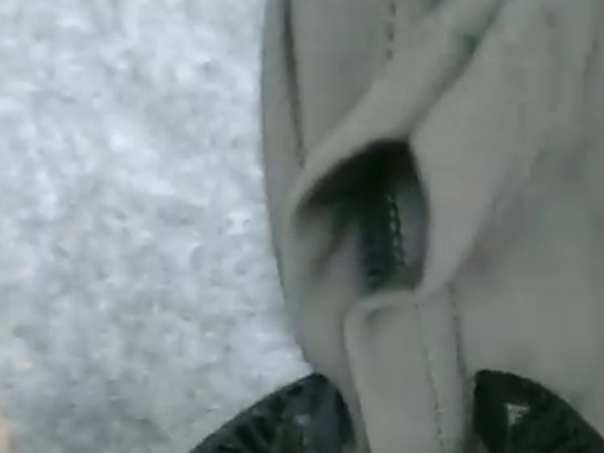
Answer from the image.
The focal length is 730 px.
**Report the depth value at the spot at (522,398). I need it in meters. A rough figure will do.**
0.11m

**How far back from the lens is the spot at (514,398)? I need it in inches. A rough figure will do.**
4in

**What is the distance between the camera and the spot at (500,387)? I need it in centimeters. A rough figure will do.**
12cm

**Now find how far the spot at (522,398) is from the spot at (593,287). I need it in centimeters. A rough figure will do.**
3cm

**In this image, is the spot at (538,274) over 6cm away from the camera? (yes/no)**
Yes

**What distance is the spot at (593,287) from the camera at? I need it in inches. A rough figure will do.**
5in

